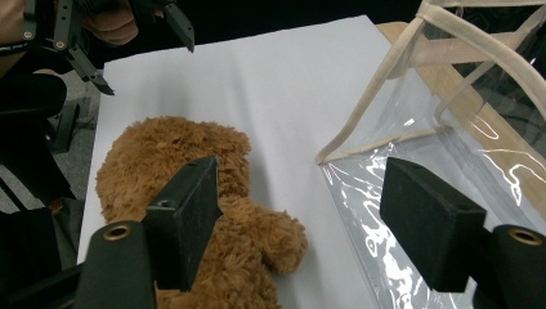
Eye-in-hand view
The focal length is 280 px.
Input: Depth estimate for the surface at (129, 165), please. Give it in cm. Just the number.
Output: 21.8
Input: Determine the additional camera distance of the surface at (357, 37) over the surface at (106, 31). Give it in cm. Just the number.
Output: 22.9
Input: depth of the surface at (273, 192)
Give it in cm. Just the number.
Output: 33.7
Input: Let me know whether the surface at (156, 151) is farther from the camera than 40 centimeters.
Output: no
